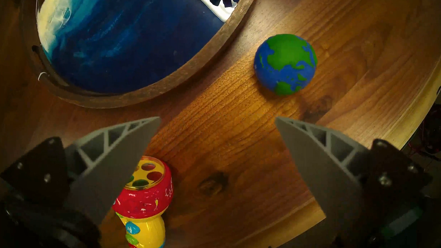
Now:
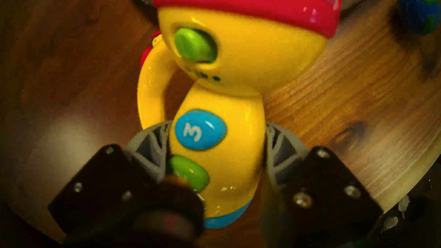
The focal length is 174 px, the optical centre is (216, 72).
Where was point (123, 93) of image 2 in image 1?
hidden
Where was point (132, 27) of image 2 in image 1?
[49, 91]
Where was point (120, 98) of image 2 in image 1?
hidden
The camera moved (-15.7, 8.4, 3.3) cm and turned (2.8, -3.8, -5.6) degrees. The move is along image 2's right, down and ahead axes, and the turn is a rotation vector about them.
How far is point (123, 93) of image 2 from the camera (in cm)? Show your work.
Same point in image 1: hidden, so can't triangulate
Estimated depth ~ 23.9 cm
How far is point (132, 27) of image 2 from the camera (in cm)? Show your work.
Same point in image 1: (49, 91)
Lens distortion: too large to triangulate
Estimated depth ~ 24.3 cm
